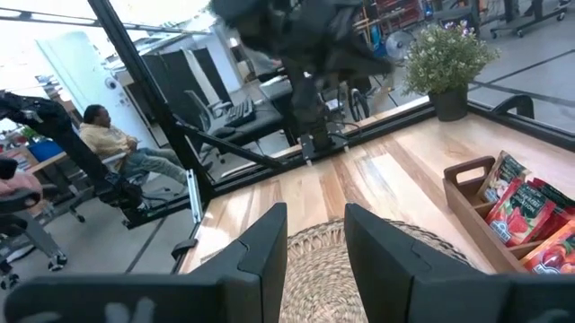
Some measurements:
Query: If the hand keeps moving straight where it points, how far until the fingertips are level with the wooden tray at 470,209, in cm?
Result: Approximately 22.9 centimeters.
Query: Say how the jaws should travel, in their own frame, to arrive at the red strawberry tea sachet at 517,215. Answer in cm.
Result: You'd move 24.2 centimeters right, 11.1 centimeters down and 18.3 centimeters forward.
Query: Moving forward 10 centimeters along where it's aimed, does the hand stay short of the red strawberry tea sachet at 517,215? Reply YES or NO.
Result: YES
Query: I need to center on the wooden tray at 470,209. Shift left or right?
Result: Looks like right.
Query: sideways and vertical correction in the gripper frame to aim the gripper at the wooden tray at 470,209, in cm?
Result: The alignment correction needed for the wooden tray at 470,209 in gripper coordinates is 21.9 centimeters right and 12.9 centimeters down.
